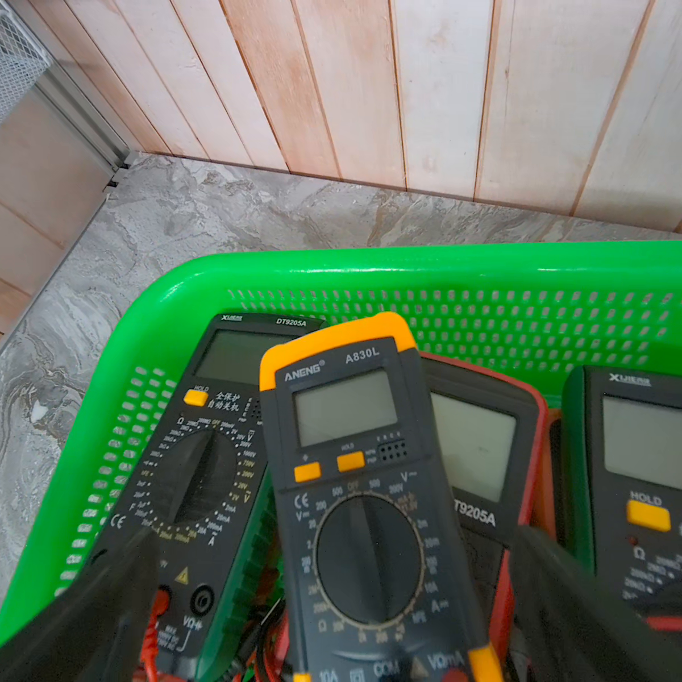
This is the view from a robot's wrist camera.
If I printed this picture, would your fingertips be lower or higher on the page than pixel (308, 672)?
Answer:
higher
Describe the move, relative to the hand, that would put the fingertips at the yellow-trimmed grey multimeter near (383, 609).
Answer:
right 0.6 inches, down 1.4 inches, forward 0.3 inches
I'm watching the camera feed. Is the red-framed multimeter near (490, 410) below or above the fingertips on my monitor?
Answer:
above
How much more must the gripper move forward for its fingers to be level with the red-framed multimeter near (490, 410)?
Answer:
approximately 3.0 inches
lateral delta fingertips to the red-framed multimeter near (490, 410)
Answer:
right 2.6 inches
